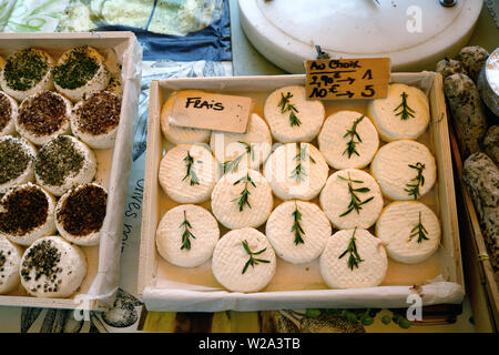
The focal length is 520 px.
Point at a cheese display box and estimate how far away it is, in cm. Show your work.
Pixel: (311, 212)
Opposite edges: (144, 210), (455, 214)
Span in the image = sqrt((455 - 144)^2 + (214 - 210)^2) = 311 px
Actual span: about 38.3 cm
Depth = focal length * actual span / span in the image = 520 * 38.3 / 311 = 64.0 cm
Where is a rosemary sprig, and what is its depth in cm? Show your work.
Pixel: (354, 195)
Opposite edges: (348, 173), (357, 213)
Span in the image = sqrt((357 - 348)^2 + (213 - 173)^2) = 41 px
Actual span: about 5.0 cm
Depth = focal length * actual span / span in the image = 520 * 5.0 / 41 = 63.4 cm
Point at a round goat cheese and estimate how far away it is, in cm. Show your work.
Pixel: (244, 261)
Opposite edges: (238, 230), (250, 291)
Span in the image = sqrt((250 - 238)^2 + (291 - 230)^2) = 62 px
Actual span: about 7.4 cm
Depth = focal length * actual span / span in the image = 520 * 7.4 / 62 = 62.1 cm
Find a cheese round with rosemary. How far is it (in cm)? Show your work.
Pixel: (354, 260)
Opposite edges: (319, 263), (386, 256)
Span in the image = sqrt((386 - 319)^2 + (263 - 256)^2) = 67 px
Actual span: about 8.0 cm
Depth = focal length * actual span / span in the image = 520 * 8.0 / 67 = 62.1 cm
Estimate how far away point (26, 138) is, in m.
0.728
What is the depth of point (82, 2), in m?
0.910
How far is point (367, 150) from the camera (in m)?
0.680
